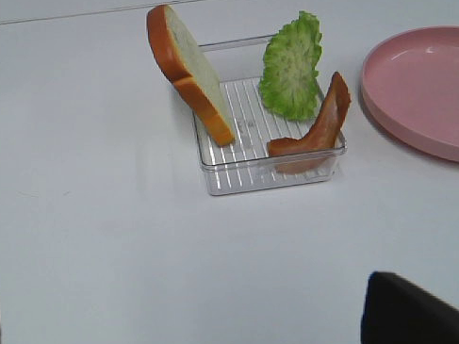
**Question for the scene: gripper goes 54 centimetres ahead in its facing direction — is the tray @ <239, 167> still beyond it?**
nope

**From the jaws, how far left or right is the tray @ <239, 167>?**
right: 59 millimetres

